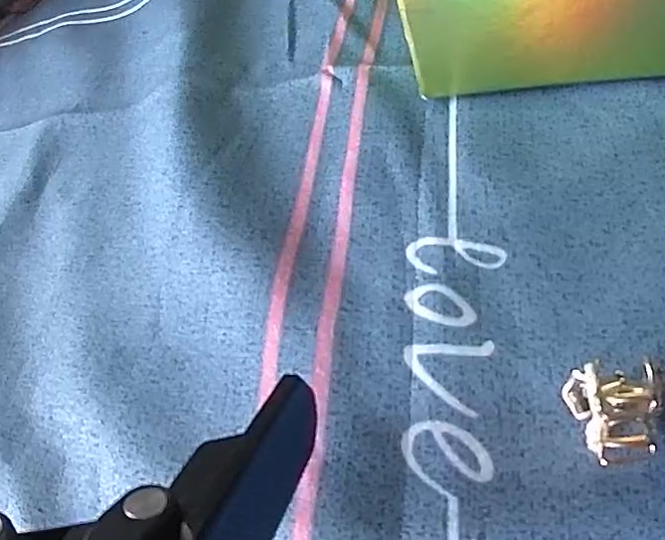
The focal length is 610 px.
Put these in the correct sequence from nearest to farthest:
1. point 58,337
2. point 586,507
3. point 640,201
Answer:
1. point 586,507
2. point 640,201
3. point 58,337

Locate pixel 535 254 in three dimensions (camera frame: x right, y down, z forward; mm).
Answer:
(50, -4, 146)

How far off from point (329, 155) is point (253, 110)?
0.045 meters

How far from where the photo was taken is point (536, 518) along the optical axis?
111 millimetres

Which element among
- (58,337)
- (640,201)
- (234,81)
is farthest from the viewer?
(234,81)

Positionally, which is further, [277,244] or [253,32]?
[253,32]

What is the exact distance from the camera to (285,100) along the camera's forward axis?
217mm

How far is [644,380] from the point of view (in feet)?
0.368

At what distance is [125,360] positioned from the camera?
172mm

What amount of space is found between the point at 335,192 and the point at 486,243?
0.050 m

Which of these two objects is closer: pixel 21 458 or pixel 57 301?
pixel 21 458

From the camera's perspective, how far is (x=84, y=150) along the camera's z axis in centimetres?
24.5

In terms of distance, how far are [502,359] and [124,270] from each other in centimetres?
12.4

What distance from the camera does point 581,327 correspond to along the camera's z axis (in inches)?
5.16

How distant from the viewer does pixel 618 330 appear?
127mm

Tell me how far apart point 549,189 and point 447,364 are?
57 mm

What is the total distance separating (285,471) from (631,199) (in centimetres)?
11.0

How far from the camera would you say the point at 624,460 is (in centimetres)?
10.9

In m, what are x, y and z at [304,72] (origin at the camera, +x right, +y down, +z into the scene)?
(-0.013, -0.073, 0.223)

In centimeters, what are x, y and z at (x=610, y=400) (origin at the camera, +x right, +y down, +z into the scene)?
(5.3, 2.6, 10.9)

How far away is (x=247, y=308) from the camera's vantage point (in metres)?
0.166

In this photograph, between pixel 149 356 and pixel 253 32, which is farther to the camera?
pixel 253 32

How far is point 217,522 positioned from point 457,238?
103 mm
